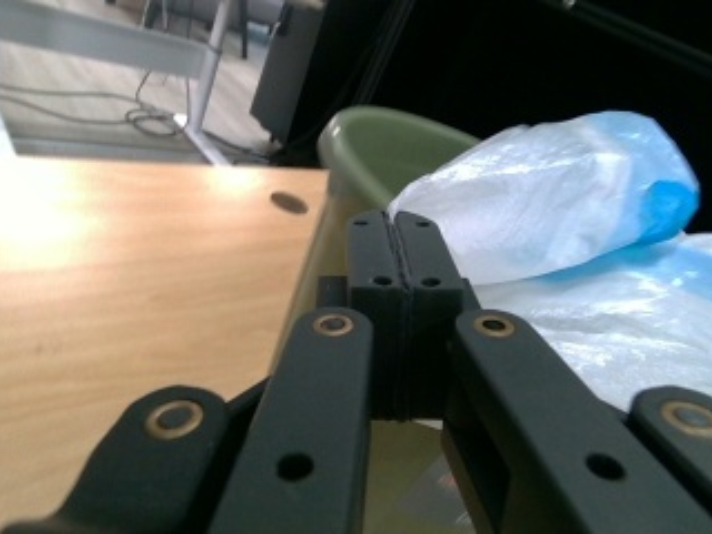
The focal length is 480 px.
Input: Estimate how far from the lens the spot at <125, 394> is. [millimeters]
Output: 293mm
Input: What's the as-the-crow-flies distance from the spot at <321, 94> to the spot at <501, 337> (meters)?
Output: 1.924m
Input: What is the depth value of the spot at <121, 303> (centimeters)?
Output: 35.0cm
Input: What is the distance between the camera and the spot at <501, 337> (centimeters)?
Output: 7.4cm
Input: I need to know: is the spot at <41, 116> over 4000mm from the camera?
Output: no
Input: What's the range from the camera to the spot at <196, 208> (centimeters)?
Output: 49.6cm
